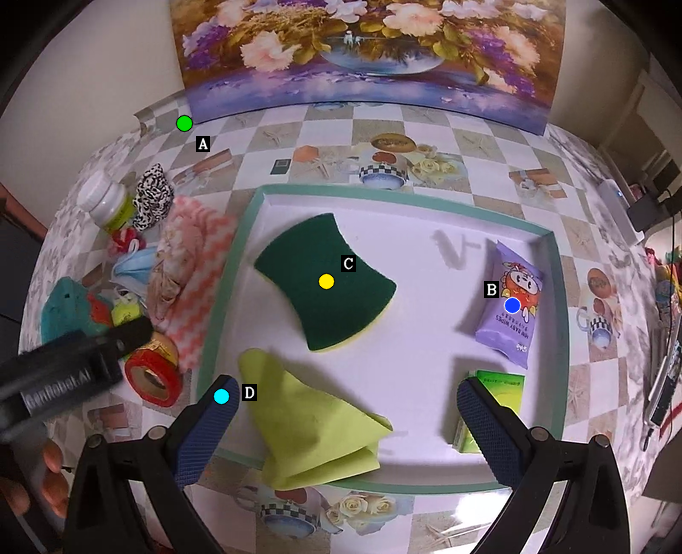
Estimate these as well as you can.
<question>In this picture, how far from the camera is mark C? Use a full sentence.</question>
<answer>The distance between the lens and mark C is 18.5 centimeters.</answer>
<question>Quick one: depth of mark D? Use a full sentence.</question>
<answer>From the viewpoint of this photo, mark D is 8.6 centimeters away.</answer>
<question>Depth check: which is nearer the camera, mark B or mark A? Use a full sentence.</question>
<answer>In the comparison between mark B and mark A, the closer to the camera is mark B.</answer>
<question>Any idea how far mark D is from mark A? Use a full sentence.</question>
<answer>The straight-line distance between mark D and mark A is 50.1 centimeters.</answer>
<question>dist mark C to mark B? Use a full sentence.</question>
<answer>Mark B lies at a distance from mark C of about 15.1 centimeters.</answer>
